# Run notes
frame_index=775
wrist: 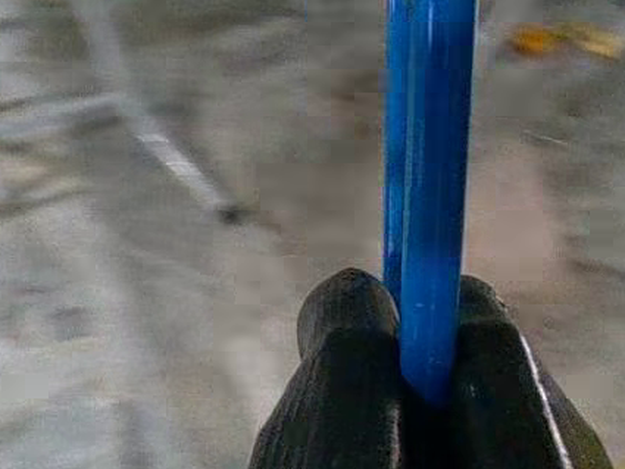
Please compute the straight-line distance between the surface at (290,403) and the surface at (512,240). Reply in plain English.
I get 34.6 inches.

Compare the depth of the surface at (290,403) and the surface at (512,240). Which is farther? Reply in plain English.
The surface at (512,240), by depth.

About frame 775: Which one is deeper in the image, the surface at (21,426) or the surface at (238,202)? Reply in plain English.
The surface at (238,202) sits farther back.

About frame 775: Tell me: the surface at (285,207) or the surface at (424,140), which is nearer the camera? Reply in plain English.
Looks like the surface at (424,140).

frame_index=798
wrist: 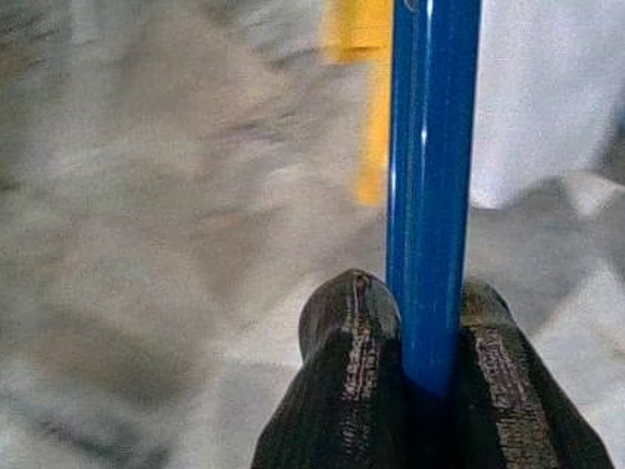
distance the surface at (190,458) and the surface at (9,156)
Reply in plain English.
They're about 20.8 inches apart.

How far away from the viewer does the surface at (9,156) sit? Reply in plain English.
Looks like 37.3 inches.

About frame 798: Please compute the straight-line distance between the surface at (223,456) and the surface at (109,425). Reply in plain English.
Approximately 6.2 inches.

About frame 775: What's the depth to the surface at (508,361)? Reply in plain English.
Close to 2.6 inches.

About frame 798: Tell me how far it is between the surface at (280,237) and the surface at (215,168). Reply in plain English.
About 6.0 inches.

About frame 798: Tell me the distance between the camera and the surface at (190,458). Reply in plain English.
31.3 inches or so.

